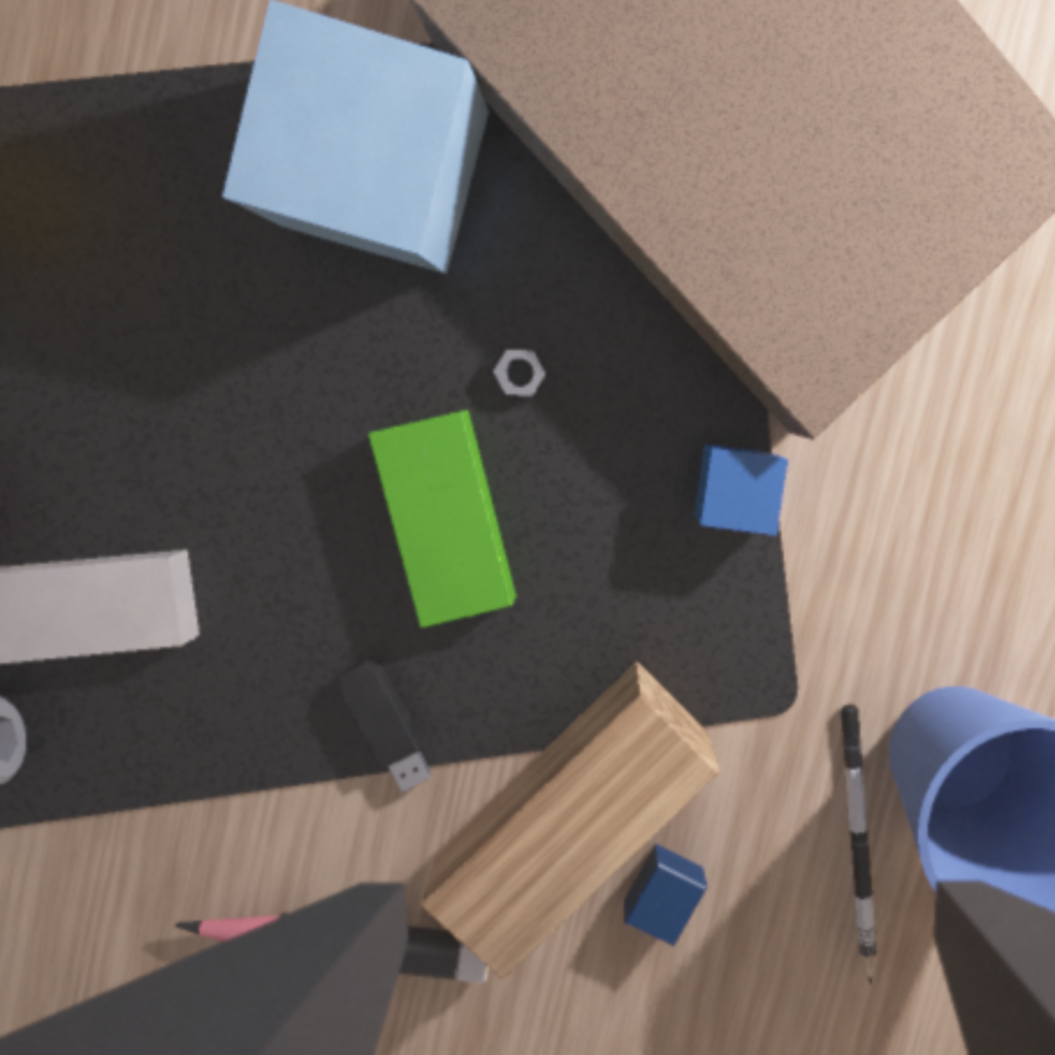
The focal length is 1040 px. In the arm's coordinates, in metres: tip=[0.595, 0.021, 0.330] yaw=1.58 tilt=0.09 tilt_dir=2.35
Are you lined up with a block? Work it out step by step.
Block: pixel (740, 490)
Where the gripper would land: (628, 581)
Error right in the picture: about 0.039 m
Error up in the picture: about 0.038 m
Picture right, in the arm's axes = (cos(yaw), sin(yaw)) = (cos(1.58), sin(1.58)) = (-0.009, 1.000)
Picture up, in the arm's axes = (-sin(yaw), cos(yaw)) = (-1.000, -0.009)
Move = error right * picture right + error up * picture up = 0.039 * (-0.009, 1.000) + 0.038 * (-1.000, -0.009) = (-0.038, 0.039) m
Goal = tip + move = (0.595, 0.021) + (-0.038, 0.039) = (0.557, 0.060) m
Distance to move = sqrt((-0.038)^2 + 0.039^2) = 0.054 m
Lined up (within 0.02 m)? 0.054 >= 0.02, so no
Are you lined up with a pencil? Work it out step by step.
Pencil: pixel (859, 835)
Where the gripper would land: (628, 581)
Error right in the picture: about 0.091 m
Error up in the picture: about -0.102 m
Picture right, in the arm's axes = (cos(yaw), sin(yaw)) = (cos(1.58), sin(1.58)) = (-0.009, 1.000)
Picture up, in the arm's axes = (-sin(yaw), cos(yaw)) = (-1.000, -0.009)
Move = error right * picture right + error up * picture up = 0.091 * (-0.009, 1.000) + (-0.102) * (-1.000, -0.009) = (0.101, 0.092) m
Goal = tip + move = (0.595, 0.021) + (0.101, 0.092) = (0.696, 0.113) m
Distance to move = sqrt(0.101^2 + 0.092^2) = 0.137 m
Lined up (within 0.02 m)? 0.137 >= 0.02, so no
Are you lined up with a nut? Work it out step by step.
Nut: pixel (504, 372)
Where the gripper would land: (628, 581)
Error right in the picture: about -0.044 m
Error up in the picture: about 0.079 m
Picture right, in the arm's axes = (cos(yaw), sin(yaw)) = (cos(1.58), sin(1.58)) = (-0.009, 1.000)
Picture up, in the arm's axes = (-sin(yaw), cos(yaw)) = (-1.000, -0.009)
Move = error right * picture right + error up * picture up = -0.044 * (-0.009, 1.000) + 0.079 * (-1.000, -0.009) = (-0.079, -0.045) m
Goal = tip + move = (0.595, 0.021) + (-0.079, -0.045) = (0.516, -0.024) m
Distance to move = sqrt((-0.079)^2 + (-0.045)^2) = 0.091 m
Lined up (within 0.02 m)? 0.091 >= 0.02, so no
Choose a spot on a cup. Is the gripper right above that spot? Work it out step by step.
Cup: pixel (1012, 798)
Where the gripper would land: (628, 581)
Error right in the picture: about 0.149 m
Error up in the picture: about -0.085 m
Picture right, in the arm's axes = (cos(yaw), sin(yaw)) = (cos(1.58), sin(1.58)) = (-0.009, 1.000)
Picture up, in the arm's axes = (-sin(yaw), cos(yaw)) = (-1.000, -0.009)
Move = error right * picture right + error up * picture up = 0.149 * (-0.009, 1.000) + (-0.085) * (-1.000, -0.009) = (0.084, 0.150) m
Goal = tip + move = (0.595, 0.021) + (0.084, 0.150) = (0.679, 0.171) m
Distance to move = sqrt(0.084^2 + 0.150^2) = 0.172 m
Lined up (within 0.02 m)? 0.172 >= 0.02, so no
